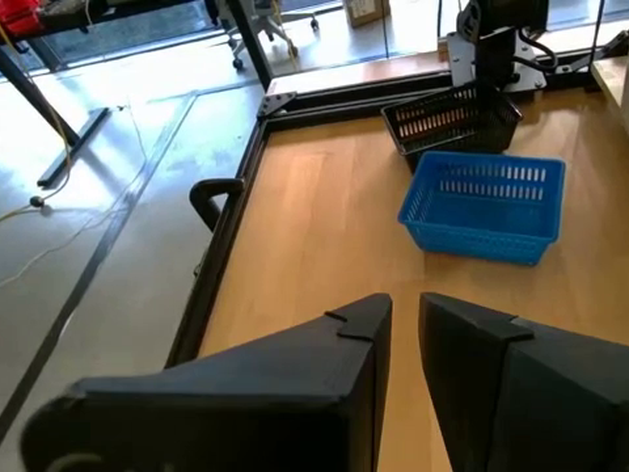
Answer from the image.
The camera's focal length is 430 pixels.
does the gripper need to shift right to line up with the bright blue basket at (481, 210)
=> yes
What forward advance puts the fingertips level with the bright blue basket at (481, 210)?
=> Close to 39.8 cm.
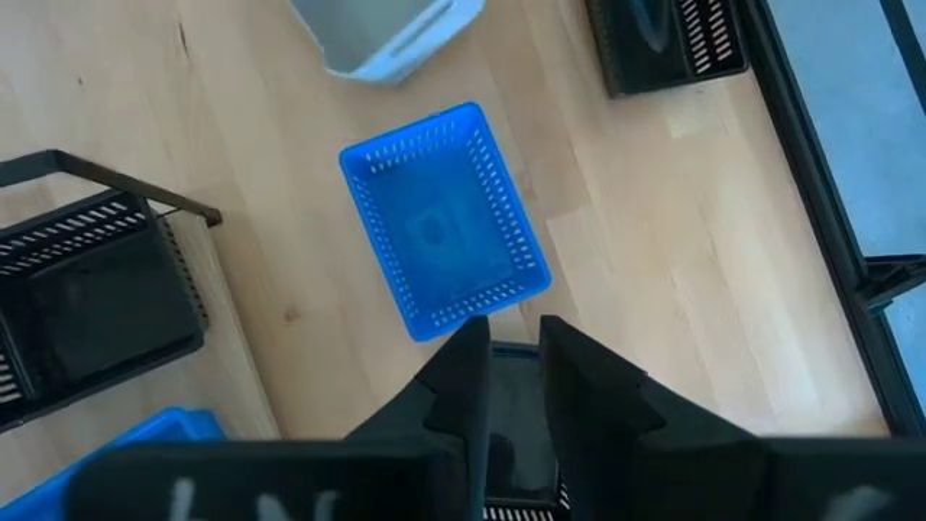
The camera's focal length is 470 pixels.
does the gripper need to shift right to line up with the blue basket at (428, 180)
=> no
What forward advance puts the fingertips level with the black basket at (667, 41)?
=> Close to 38.5 cm.
